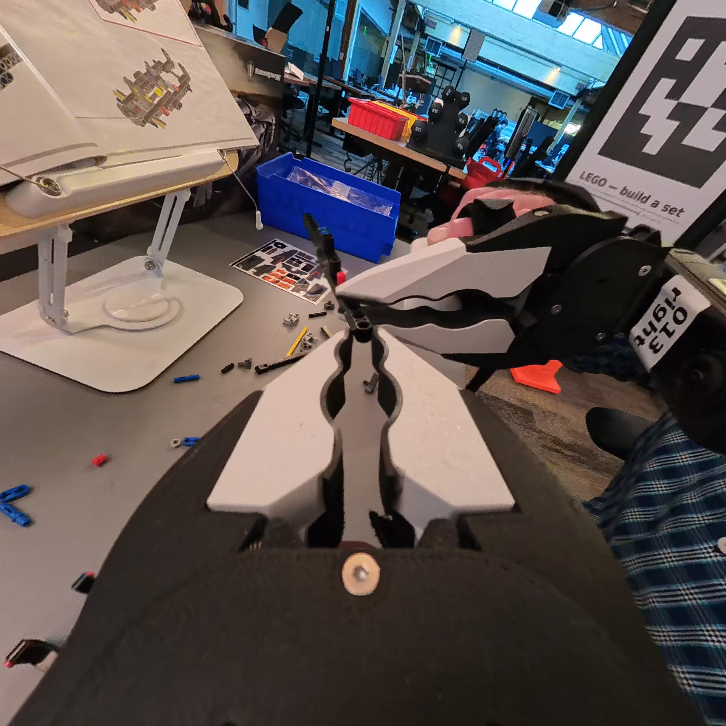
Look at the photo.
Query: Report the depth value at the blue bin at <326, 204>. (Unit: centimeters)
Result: ~58.9 cm
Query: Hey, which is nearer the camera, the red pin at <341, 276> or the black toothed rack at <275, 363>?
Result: the red pin
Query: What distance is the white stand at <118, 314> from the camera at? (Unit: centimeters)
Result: ~34.8 cm
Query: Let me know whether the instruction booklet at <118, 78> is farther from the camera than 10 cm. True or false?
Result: true
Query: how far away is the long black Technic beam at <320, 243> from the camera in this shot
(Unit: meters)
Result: ~0.162 m
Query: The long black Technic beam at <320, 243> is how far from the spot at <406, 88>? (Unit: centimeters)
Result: ~382.2 cm
